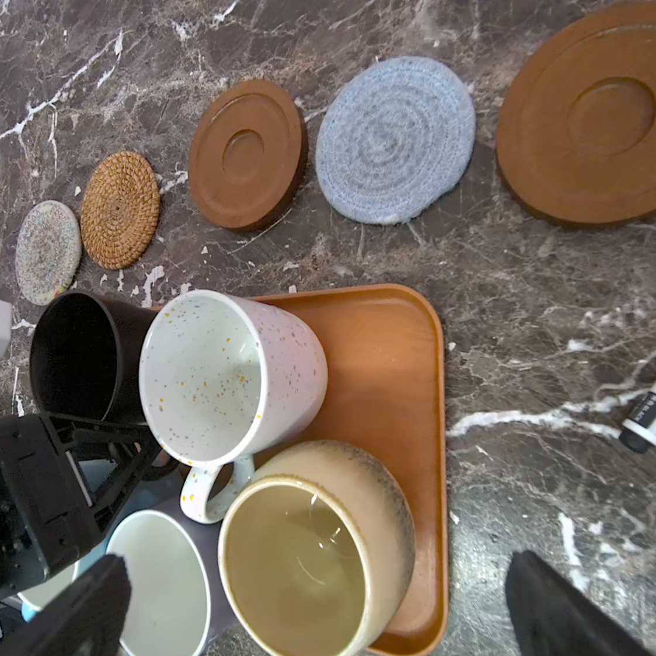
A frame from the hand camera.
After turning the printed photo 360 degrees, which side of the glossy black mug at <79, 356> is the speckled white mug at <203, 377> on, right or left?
right
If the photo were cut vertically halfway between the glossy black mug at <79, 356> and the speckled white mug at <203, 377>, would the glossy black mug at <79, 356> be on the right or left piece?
left
